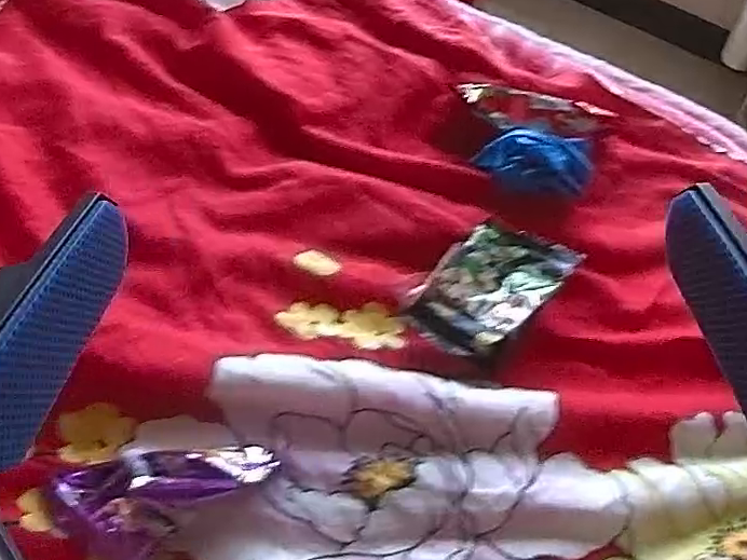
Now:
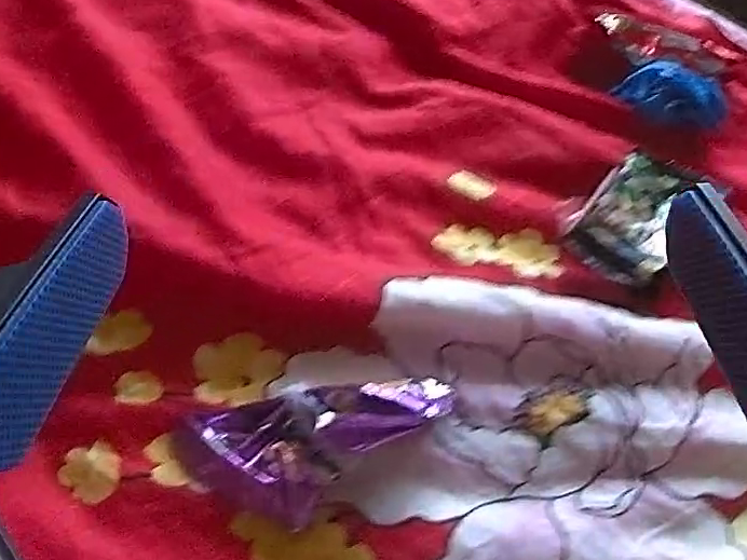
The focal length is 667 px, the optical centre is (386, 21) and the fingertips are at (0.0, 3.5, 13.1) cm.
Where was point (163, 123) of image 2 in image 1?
[33, 215]
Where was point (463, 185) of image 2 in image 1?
[310, 262]
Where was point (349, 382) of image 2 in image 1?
[184, 447]
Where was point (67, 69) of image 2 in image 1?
out of view
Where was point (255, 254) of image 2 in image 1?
[105, 333]
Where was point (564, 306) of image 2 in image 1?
[394, 380]
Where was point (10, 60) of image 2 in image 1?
out of view
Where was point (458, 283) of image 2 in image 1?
[289, 358]
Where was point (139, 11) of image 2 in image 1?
[21, 105]
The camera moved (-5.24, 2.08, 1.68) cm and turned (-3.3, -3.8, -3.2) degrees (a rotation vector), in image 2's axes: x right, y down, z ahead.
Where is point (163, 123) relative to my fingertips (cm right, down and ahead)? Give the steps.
Match in image 1: (33, 215)
Lens distortion: too large to triangulate
Estimated depth ≈ 24.4 cm
Right of the camera ≈ -8.6 cm
Down from the camera ≈ 3.9 cm
Offset = (right, down, depth) − fingertips = (-8.6, 3.9, 24.4) − (0.0, 3.5, 13.1) = (-8.6, 0.4, 11.3) cm
Is that point where the fingertips would close? no
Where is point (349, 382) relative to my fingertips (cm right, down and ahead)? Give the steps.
Match in image 1: (184, 447)
Lens distortion: too large to triangulate
Estimated depth ≈ 18.9 cm
Right of the camera ≈ -1.2 cm
Down from the camera ≈ 11.5 cm
Offset = (right, down, depth) − fingertips = (-1.2, 11.5, 18.9) − (0.0, 3.5, 13.1) = (-1.2, 8.0, 5.8) cm
Is that point where the fingertips would close? no
